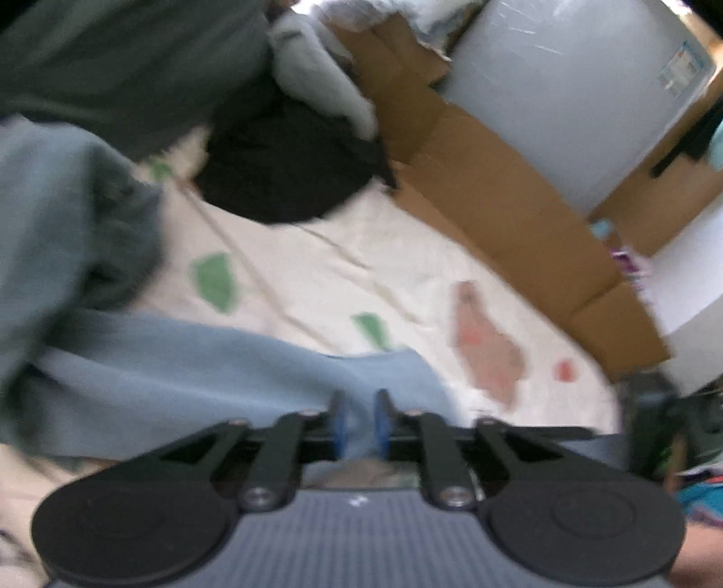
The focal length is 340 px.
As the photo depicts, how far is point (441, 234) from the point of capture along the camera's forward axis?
63.4cm

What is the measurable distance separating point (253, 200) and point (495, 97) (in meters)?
0.520

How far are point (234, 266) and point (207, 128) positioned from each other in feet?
0.754

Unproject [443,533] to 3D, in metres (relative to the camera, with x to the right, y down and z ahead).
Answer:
(0.014, 0.038, 0.048)

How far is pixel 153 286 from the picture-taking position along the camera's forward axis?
12.08 inches

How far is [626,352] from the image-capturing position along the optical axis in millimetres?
590

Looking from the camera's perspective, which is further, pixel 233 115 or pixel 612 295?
pixel 612 295

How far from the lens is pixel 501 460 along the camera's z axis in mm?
70

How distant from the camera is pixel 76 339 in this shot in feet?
0.649

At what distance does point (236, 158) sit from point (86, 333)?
0.312 metres

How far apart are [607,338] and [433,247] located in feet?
1.546

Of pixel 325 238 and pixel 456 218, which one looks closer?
pixel 325 238

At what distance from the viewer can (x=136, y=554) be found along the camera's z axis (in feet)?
0.112

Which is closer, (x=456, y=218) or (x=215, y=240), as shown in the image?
(x=215, y=240)

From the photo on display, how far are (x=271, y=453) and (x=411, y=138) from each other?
724 mm

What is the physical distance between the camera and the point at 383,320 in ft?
1.447

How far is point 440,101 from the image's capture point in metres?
0.559

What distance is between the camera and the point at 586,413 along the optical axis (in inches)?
22.51

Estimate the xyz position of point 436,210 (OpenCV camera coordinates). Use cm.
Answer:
(16.8, -23.8, 70.4)

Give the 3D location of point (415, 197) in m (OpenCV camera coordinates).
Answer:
(0.118, -0.263, 0.692)

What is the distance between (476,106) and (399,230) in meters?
0.333
